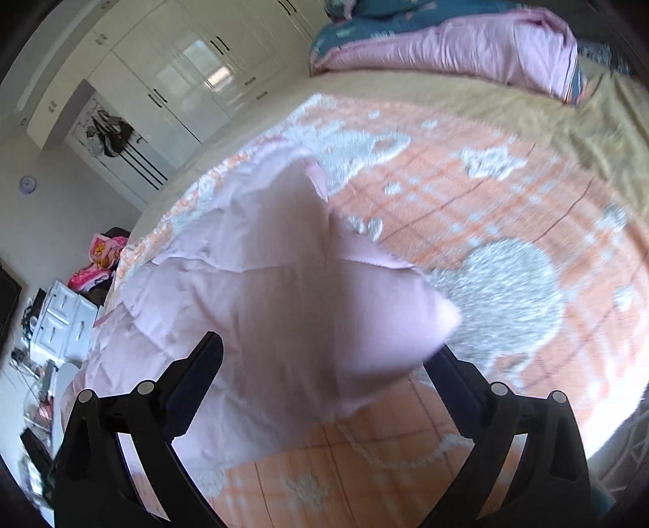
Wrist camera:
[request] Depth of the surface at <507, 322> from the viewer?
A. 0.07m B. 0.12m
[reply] B
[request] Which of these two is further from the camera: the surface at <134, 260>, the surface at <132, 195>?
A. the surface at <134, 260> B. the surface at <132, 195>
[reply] B
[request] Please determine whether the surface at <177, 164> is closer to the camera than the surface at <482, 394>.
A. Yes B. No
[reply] B
